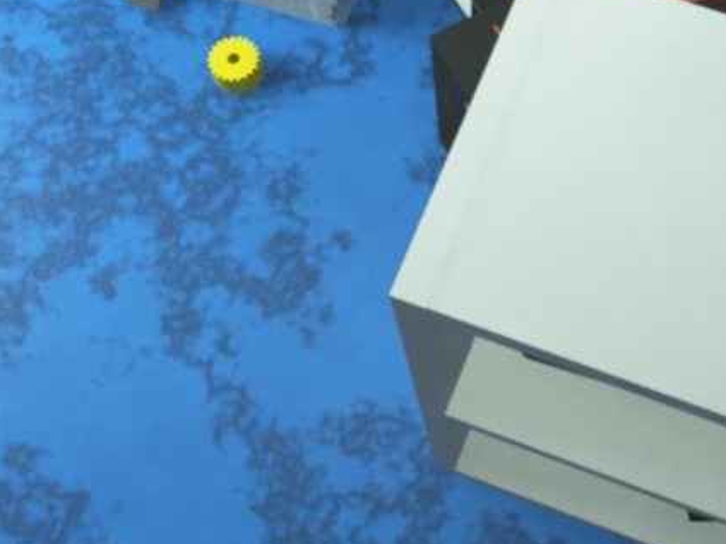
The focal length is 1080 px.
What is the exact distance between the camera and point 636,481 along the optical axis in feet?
1.936

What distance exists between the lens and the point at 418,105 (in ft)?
3.044

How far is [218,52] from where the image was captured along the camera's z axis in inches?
36.91

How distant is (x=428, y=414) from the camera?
63.2 centimetres

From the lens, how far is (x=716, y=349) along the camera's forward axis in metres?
0.402

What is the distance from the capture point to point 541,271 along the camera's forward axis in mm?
420
